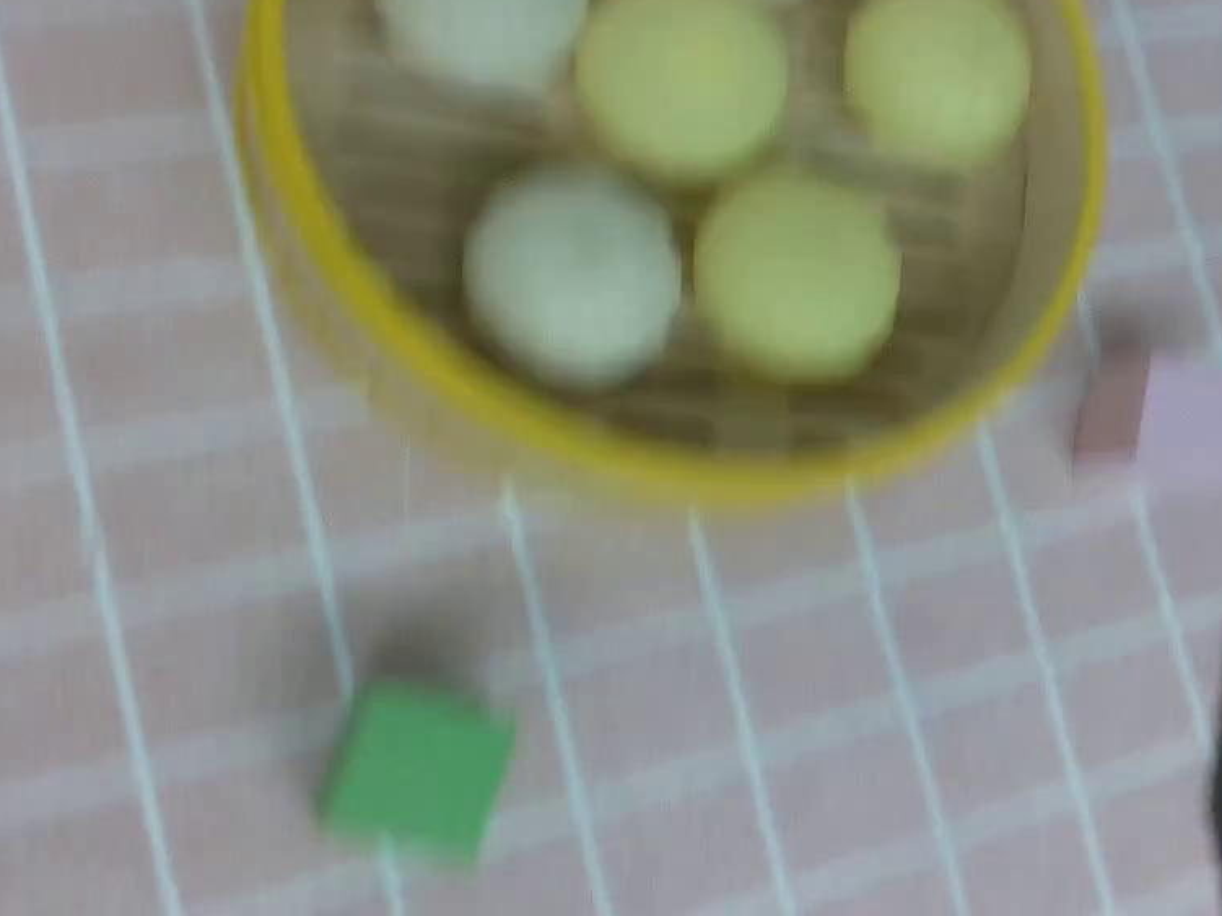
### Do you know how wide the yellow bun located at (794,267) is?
2.0 inches

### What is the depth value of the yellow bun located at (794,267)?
13.4 inches

